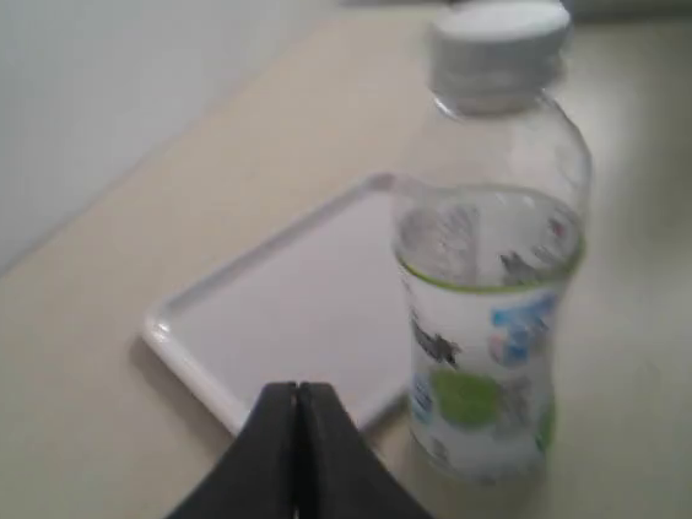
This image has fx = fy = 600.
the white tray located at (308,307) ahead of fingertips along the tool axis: 28.1 centimetres
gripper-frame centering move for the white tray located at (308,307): right 0.6 centimetres and down 10.1 centimetres
